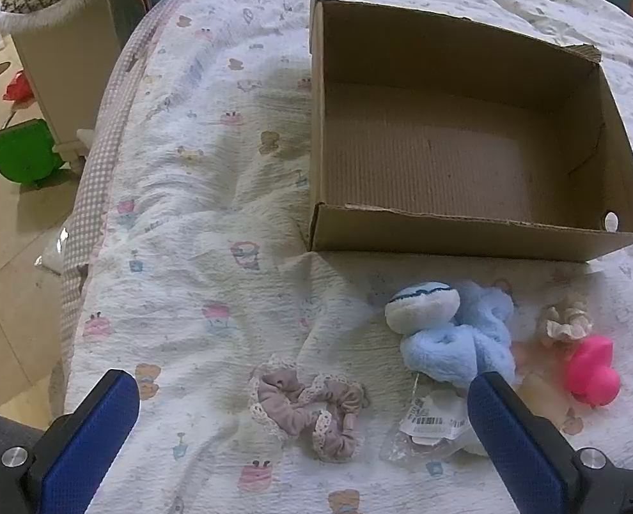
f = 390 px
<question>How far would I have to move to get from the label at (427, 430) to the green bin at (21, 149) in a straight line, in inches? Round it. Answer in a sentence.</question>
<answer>The real-world distance between the label at (427, 430) and the green bin at (21, 149) is approximately 46 inches.</answer>
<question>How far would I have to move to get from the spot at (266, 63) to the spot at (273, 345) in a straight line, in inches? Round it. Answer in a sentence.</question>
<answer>The real-world distance between the spot at (266, 63) and the spot at (273, 345) is approximately 14 inches.</answer>
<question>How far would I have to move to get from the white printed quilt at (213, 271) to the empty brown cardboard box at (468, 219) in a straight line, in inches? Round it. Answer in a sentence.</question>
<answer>The real-world distance between the white printed quilt at (213, 271) and the empty brown cardboard box at (468, 219) is approximately 7 inches.</answer>
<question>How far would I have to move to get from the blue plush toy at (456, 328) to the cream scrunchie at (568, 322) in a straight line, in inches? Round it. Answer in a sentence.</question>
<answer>The real-world distance between the blue plush toy at (456, 328) and the cream scrunchie at (568, 322) is approximately 4 inches.</answer>
